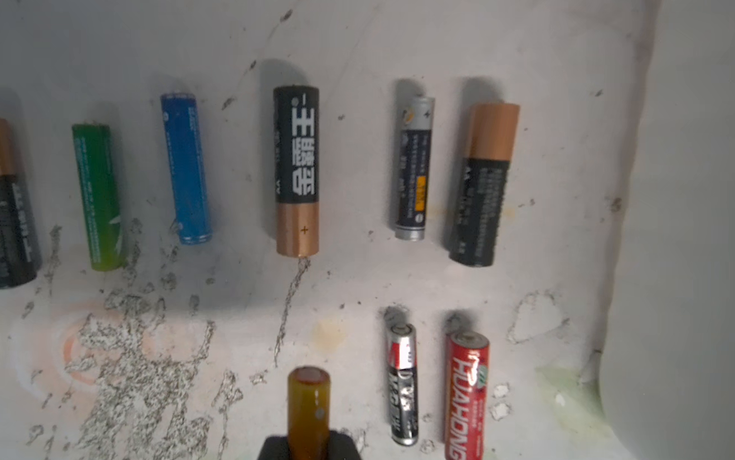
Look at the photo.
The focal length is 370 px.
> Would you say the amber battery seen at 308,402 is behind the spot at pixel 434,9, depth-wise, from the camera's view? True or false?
false
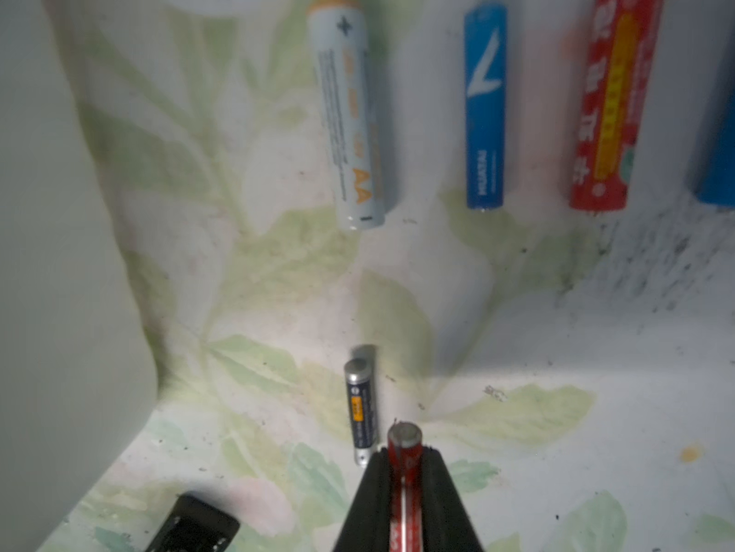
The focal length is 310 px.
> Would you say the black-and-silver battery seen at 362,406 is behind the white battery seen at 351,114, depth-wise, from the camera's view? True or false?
true
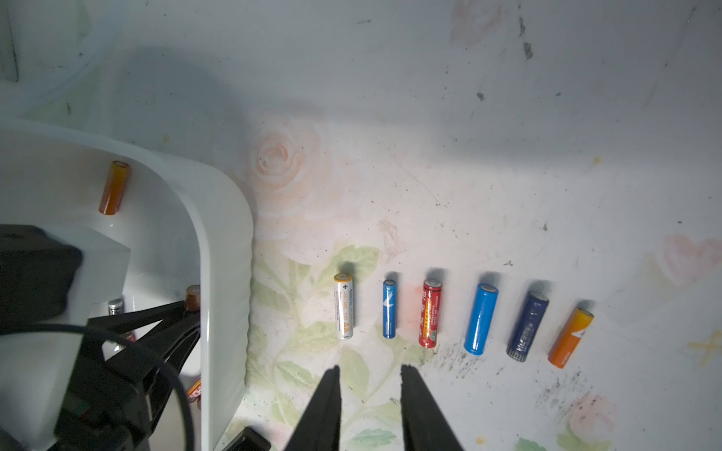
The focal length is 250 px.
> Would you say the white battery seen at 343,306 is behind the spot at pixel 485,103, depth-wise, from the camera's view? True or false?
true
